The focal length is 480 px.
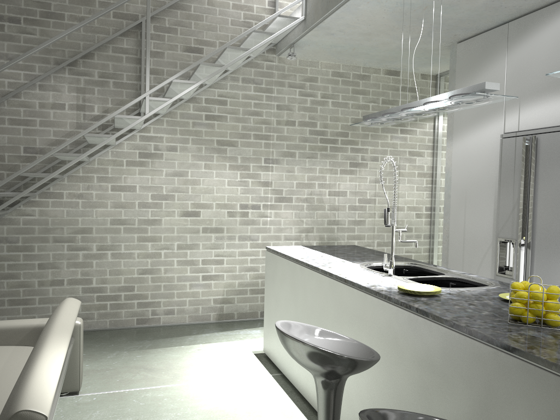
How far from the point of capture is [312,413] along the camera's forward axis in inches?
128

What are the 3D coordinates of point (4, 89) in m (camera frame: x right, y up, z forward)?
(-2.63, 1.15, 4.62)

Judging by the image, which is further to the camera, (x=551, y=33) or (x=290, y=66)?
(x=290, y=66)

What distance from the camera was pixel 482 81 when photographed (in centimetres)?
447

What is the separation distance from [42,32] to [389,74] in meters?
3.85

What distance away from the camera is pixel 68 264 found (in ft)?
16.0

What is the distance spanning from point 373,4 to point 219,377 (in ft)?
10.6

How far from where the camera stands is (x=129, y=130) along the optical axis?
500 cm

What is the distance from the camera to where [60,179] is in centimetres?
475

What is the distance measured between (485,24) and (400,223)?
2.57 metres

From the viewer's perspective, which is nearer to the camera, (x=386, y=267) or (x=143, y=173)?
(x=386, y=267)

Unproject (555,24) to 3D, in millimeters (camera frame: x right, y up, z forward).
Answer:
(2119, 1426, 3724)

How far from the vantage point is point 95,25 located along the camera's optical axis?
4.85 metres

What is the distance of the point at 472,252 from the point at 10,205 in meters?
4.44

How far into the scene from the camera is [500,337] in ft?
5.75

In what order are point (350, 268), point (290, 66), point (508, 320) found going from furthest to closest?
point (290, 66), point (350, 268), point (508, 320)

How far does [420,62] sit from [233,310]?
355 centimetres

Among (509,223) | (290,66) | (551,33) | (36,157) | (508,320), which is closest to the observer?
(508,320)

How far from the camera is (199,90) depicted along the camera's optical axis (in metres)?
5.14

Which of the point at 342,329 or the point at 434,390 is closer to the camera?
the point at 434,390

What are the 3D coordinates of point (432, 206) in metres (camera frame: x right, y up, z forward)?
(1.95, 0.05, 6.19)

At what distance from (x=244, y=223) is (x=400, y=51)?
2.51m

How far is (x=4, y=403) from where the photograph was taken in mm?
2435
